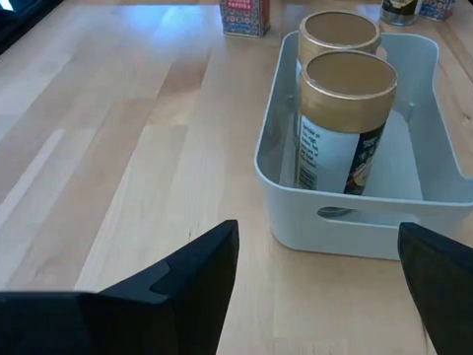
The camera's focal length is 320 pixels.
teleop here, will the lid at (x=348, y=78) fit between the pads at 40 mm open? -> no
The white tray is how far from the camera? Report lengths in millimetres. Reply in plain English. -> The photo places the white tray at a depth of 274 mm.
